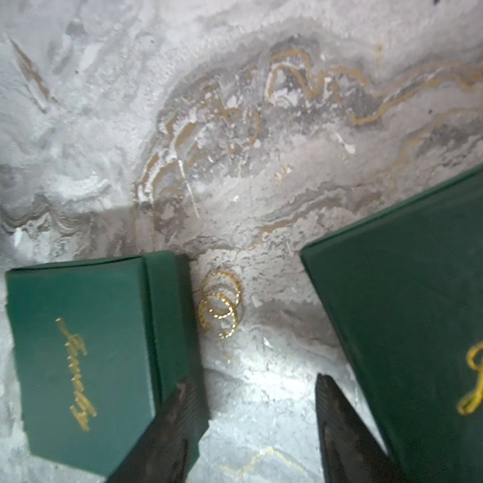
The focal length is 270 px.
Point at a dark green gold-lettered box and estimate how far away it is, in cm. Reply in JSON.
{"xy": [106, 344], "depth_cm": 10.7}
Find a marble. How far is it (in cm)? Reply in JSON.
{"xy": [211, 129], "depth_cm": 12.2}
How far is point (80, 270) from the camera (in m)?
0.11
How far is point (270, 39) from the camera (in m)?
0.11
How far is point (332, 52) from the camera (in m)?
0.10
